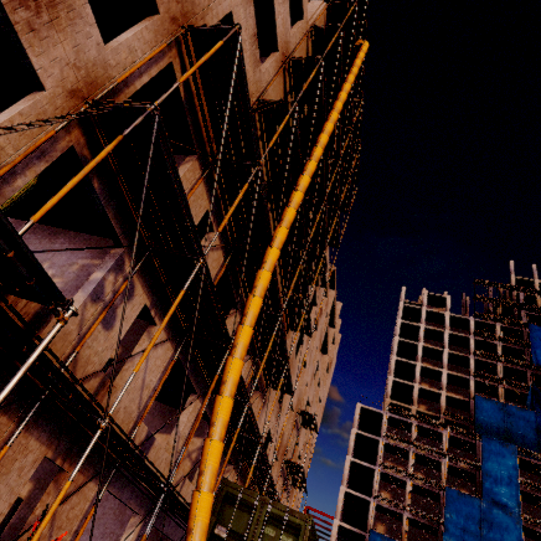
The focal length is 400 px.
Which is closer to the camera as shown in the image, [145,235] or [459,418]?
[145,235]

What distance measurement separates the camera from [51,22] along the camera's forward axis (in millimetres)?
5976

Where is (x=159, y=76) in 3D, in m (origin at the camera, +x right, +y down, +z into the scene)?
(-3.18, -5.54, 10.40)

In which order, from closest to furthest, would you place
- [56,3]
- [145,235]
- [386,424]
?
[56,3] < [145,235] < [386,424]

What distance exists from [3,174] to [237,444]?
62.5ft

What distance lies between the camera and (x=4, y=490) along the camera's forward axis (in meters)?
7.48

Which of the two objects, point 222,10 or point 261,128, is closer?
point 222,10

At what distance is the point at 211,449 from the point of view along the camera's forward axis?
9.21 m

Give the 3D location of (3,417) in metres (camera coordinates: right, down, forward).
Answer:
(-4.87, 2.63, 7.04)

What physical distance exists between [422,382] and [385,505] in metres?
24.4

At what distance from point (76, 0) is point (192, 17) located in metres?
4.26

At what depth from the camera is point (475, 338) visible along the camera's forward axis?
77.4 m

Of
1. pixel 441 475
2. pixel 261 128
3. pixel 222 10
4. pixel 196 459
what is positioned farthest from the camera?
pixel 441 475

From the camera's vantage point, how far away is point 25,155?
19.3ft

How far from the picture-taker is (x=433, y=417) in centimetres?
7015

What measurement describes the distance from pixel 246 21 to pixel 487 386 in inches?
2951

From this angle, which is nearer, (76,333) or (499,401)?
(76,333)

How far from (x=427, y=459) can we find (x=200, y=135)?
2392 inches

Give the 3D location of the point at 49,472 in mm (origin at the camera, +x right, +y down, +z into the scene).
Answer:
(-5843, 5196, 10462)

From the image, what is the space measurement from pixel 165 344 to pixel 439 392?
226ft

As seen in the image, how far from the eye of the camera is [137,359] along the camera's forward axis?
1092cm

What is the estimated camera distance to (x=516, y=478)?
58030 mm

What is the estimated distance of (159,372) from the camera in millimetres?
12184
